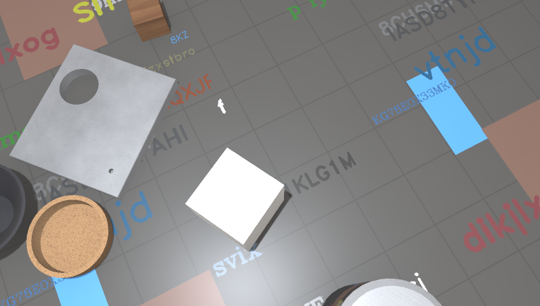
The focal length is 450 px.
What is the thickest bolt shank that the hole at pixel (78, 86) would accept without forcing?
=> 3.6cm.
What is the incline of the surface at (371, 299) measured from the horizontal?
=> 0 deg.
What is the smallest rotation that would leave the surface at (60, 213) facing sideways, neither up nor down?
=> 89 deg.
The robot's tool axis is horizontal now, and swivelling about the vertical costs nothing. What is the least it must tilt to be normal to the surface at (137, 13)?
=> 90 deg.
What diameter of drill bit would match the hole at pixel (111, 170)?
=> 0.4cm.
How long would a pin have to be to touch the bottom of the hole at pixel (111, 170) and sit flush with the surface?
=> 0.5cm.
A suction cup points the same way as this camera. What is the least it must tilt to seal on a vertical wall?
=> 72 deg.
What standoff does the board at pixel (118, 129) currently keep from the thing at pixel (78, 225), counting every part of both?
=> 0.9cm.
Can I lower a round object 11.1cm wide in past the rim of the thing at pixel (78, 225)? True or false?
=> False.
